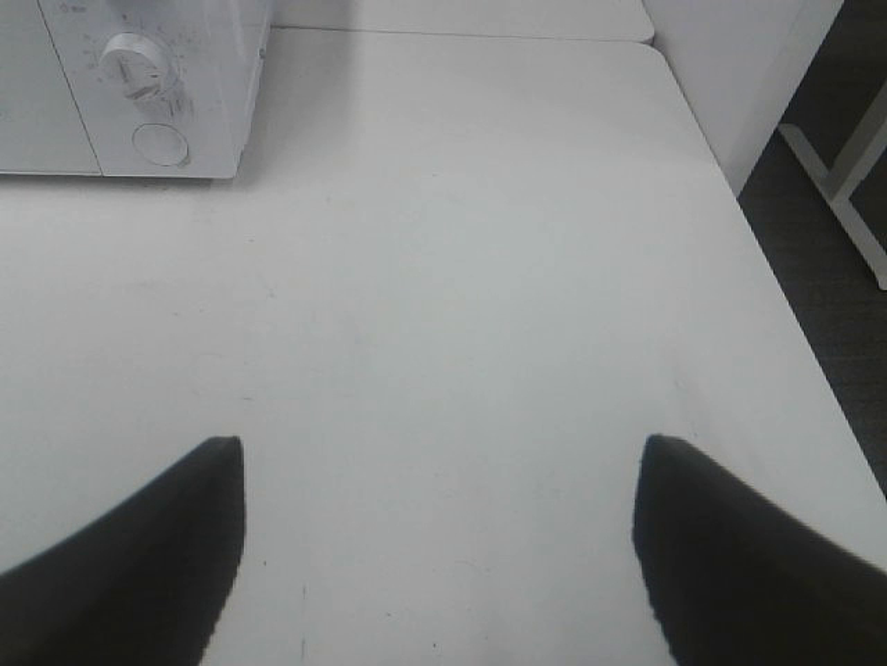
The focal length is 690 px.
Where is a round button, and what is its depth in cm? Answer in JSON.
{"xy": [158, 144], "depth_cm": 47.8}
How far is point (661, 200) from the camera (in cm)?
55.5
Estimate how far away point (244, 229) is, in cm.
49.7
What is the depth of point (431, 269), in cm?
48.6
